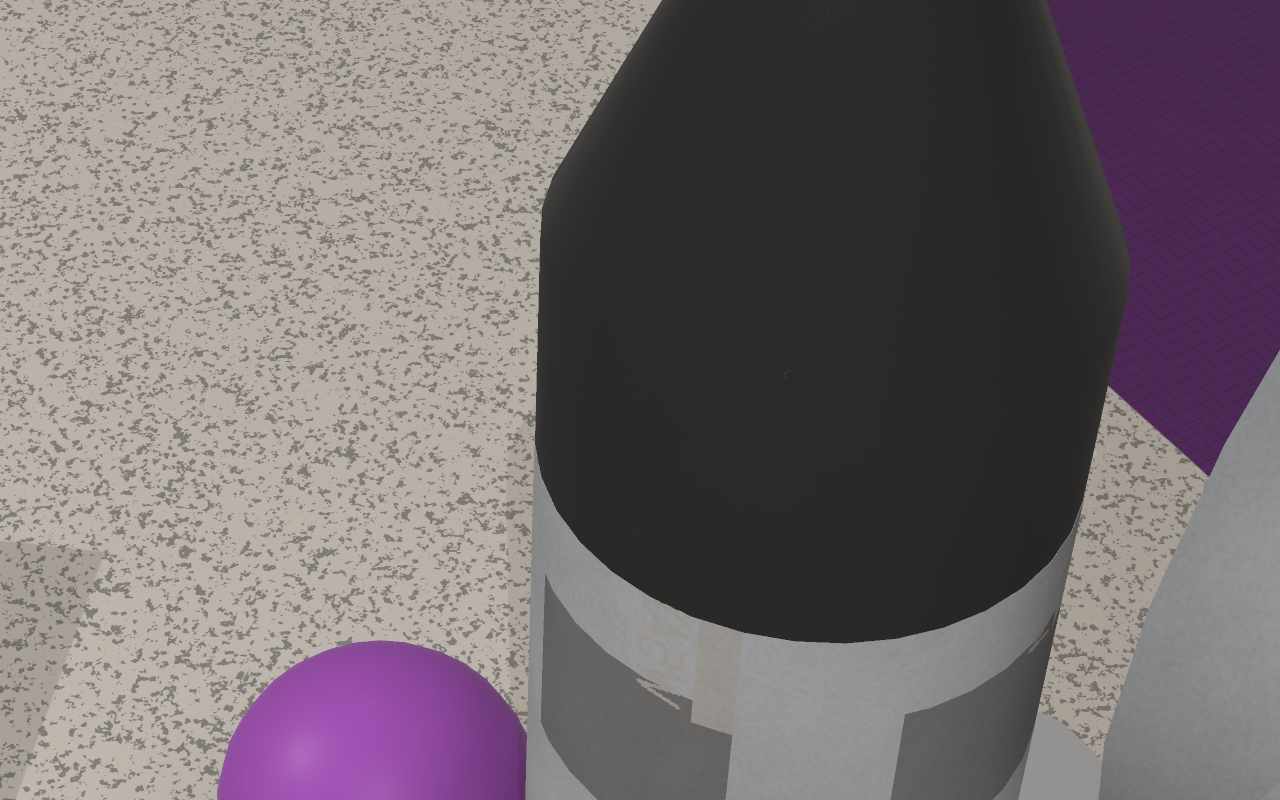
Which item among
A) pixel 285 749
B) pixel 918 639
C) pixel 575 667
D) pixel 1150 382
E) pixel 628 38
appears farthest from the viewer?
pixel 1150 382

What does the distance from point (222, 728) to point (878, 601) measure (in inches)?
8.61

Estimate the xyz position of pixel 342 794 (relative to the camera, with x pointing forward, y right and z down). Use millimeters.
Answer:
(451, -49, 65)

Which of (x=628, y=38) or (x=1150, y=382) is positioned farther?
(x=1150, y=382)

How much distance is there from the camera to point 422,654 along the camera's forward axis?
472 millimetres

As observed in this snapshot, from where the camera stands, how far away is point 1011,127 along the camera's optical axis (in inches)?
12.44

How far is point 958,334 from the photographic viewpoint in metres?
0.320

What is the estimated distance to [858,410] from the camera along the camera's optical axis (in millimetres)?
321

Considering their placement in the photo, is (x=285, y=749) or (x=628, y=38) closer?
(x=285, y=749)

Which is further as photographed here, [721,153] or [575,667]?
[575,667]

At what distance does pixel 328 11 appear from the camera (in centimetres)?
70.5

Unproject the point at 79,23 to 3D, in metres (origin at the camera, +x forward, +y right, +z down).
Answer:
(0.696, -0.144, -0.097)

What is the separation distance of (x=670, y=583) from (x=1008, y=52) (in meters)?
0.082

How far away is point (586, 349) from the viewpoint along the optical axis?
1.099ft

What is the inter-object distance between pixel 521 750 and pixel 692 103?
0.182 meters

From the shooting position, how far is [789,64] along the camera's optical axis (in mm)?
309

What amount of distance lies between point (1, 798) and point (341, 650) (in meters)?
0.084

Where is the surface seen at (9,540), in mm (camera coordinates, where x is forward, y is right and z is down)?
(561, -130, 29)

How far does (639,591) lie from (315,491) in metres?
0.234

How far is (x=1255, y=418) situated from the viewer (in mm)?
349

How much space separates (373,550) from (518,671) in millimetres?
45

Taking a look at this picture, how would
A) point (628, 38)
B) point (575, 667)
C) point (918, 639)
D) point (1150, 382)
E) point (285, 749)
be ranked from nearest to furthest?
1. point (918, 639)
2. point (575, 667)
3. point (285, 749)
4. point (628, 38)
5. point (1150, 382)

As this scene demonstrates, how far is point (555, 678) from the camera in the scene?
15.06 inches
